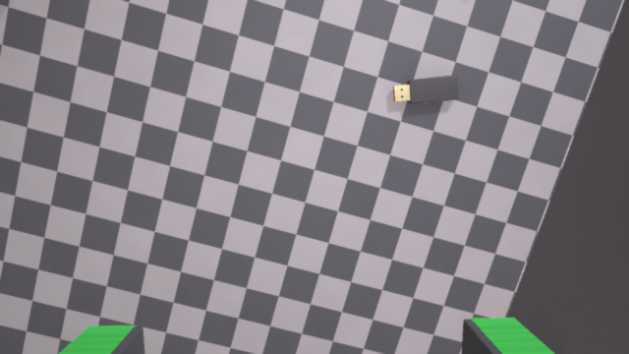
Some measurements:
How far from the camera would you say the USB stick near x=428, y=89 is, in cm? That's 26.8 cm.
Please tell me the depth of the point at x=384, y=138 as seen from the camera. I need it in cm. Maybe 28.0 cm.
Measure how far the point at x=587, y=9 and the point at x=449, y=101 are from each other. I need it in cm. Looks like 12.8 cm.
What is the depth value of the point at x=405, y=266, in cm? It's roughly 29.5 cm from the lens.
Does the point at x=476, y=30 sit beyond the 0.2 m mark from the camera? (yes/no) Yes.
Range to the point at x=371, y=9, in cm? Maybe 26.6 cm.
